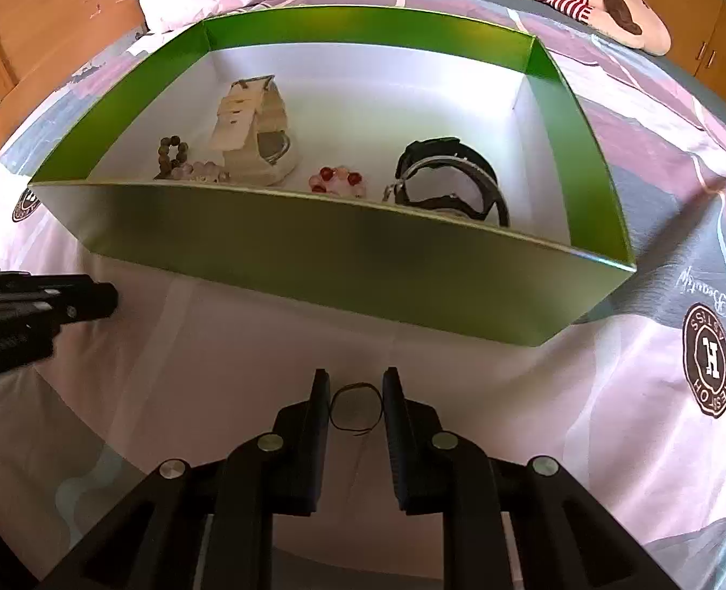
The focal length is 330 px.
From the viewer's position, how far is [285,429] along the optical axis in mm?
84

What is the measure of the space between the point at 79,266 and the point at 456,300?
0.230 m

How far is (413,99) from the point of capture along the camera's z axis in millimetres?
225

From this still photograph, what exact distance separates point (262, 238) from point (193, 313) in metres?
0.070

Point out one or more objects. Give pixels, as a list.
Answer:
- thin ring (357, 402)

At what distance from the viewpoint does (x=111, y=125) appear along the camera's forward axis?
153 mm

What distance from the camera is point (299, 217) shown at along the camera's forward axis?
93 mm

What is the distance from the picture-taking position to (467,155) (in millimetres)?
172

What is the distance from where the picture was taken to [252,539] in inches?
1.81

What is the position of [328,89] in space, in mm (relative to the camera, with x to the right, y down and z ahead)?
(-27, -169, 234)

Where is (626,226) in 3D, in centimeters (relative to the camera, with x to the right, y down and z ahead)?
(8.6, -2.2, 8.1)

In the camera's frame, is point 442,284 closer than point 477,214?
Yes

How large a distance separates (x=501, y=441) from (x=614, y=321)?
8.3cm

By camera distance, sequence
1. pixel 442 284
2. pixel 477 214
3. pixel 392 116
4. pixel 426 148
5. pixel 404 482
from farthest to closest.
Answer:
1. pixel 392 116
2. pixel 426 148
3. pixel 477 214
4. pixel 442 284
5. pixel 404 482

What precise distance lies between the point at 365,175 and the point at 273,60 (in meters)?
0.158

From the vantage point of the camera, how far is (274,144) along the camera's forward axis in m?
0.178

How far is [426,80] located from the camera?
22.1cm

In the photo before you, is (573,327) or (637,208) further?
(637,208)
